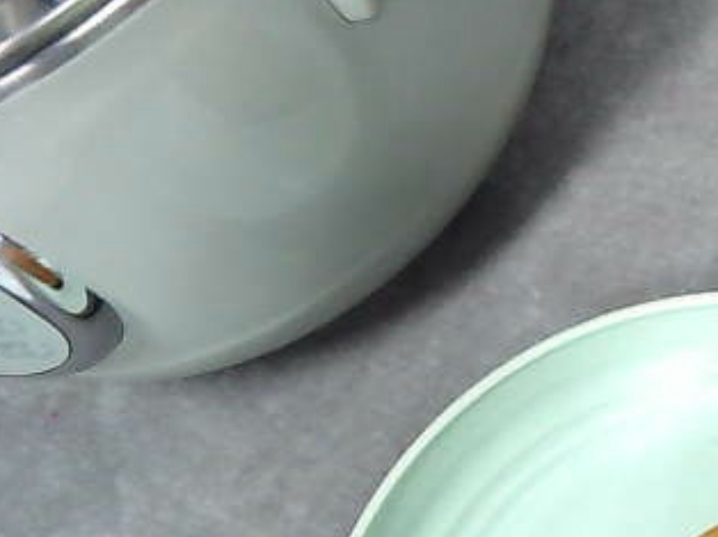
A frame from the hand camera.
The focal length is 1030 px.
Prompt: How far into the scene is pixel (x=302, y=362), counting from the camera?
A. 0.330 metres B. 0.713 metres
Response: A

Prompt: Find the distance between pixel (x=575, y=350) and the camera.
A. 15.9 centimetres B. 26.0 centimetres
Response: B

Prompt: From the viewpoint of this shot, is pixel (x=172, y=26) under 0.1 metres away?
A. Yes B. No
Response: B

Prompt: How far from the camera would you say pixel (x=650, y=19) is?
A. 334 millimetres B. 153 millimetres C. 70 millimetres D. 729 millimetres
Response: A

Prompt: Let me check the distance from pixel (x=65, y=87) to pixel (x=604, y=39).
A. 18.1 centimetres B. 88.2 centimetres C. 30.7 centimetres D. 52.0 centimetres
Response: A

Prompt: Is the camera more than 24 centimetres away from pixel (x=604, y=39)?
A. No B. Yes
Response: B

